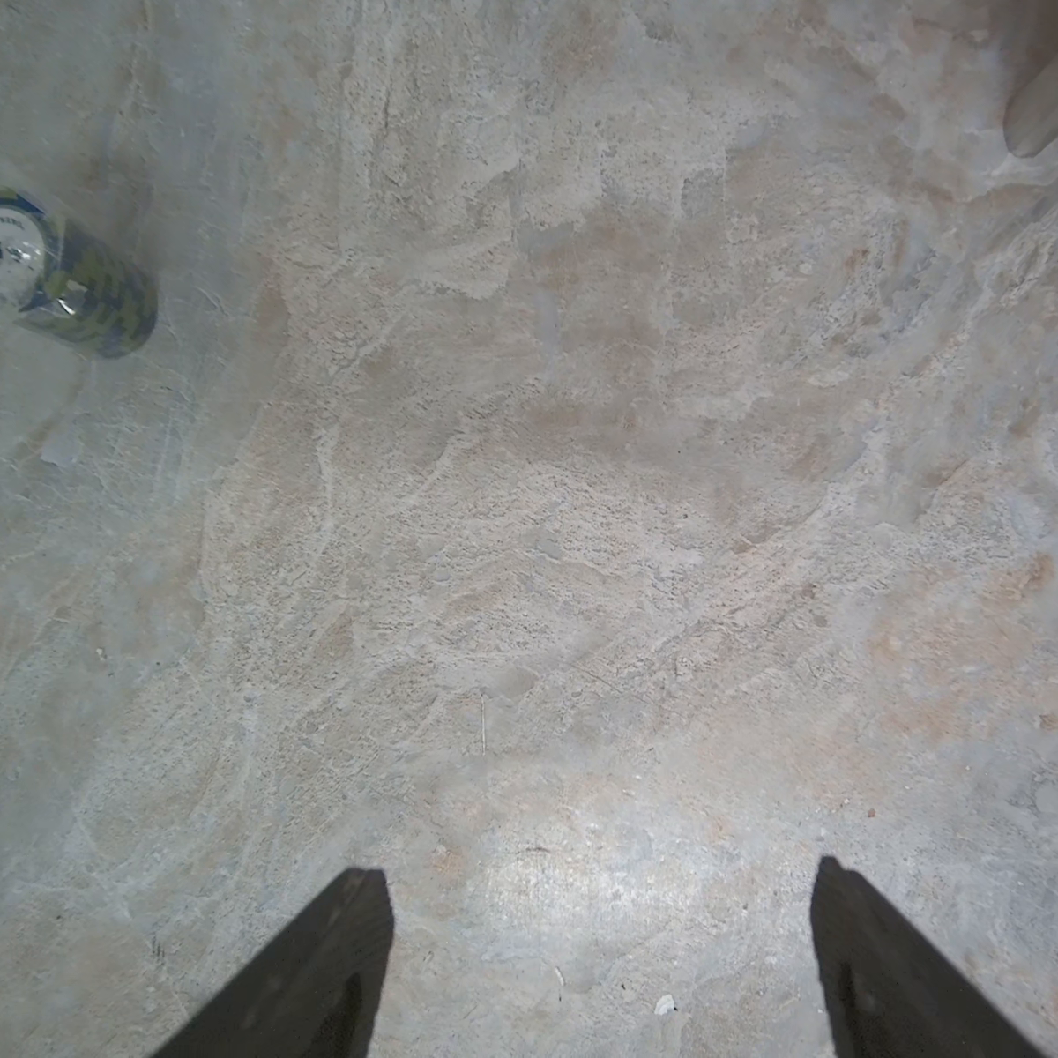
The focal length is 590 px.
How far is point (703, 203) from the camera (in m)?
0.247
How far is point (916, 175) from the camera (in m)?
0.251
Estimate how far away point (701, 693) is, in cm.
24.8
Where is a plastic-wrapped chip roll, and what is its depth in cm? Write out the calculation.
Location: (31, 273)
Edges: (35, 329), (67, 219)
Span in pixels = sqrt((67 - 35)**2 + (329 - 219)**2) = 115 px
True span ~ 3.5 cm
Depth = focal length * true span / span in pixels = 590 * 3.5 / 115 = 18.0 cm
